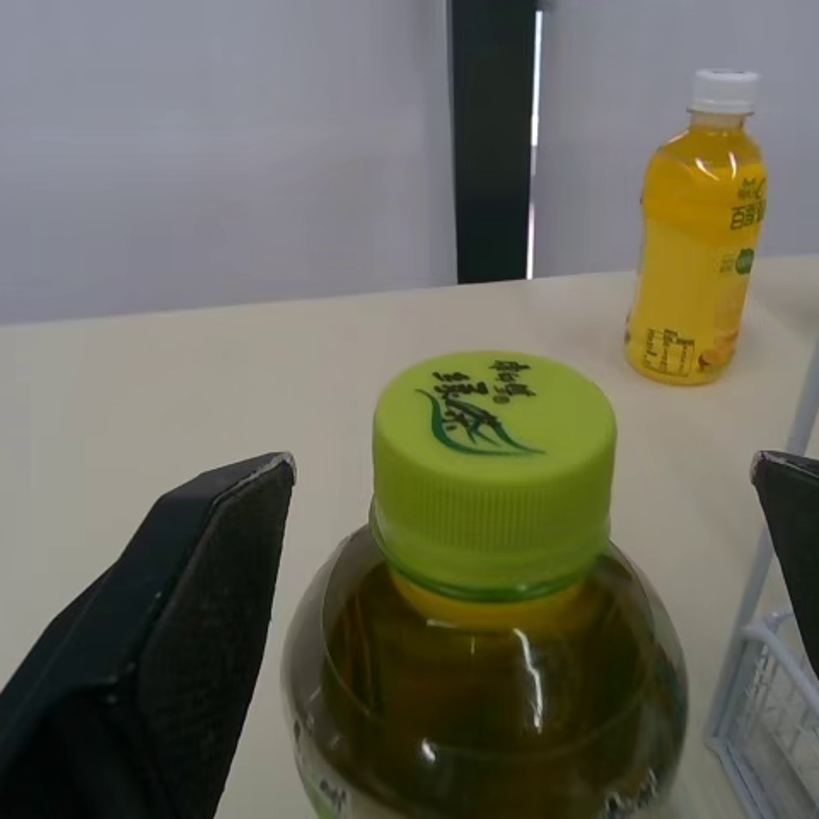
Operator: What's the minimum gripper opening that fits around the white cap?
Robot: 2.0 centimeters
Operator: Determine whether the yellow bottle at (x=703, y=188) is narrower than 8 centimeters.
[A] Yes
[B] No
Robot: [A] Yes
Operator: How long is it, the white cap?
[A] 5.4 centimeters
[B] 10.1 centimeters
[C] 2.9 centimeters
[D] 1.6 centimeters
Robot: [C] 2.9 centimeters
Operator: How far away does the yellow bottle at (x=703, y=188) sit from the point where this was shot?
[A] 102.9 centimeters
[B] 18.4 centimeters
[C] 32.7 centimeters
[D] 58.0 centimeters
Robot: [C] 32.7 centimeters
Operator: Please tell me how long the yellow bottle at (x=703, y=188) is.
[A] 9.1 centimeters
[B] 15.8 centimeters
Robot: [B] 15.8 centimeters
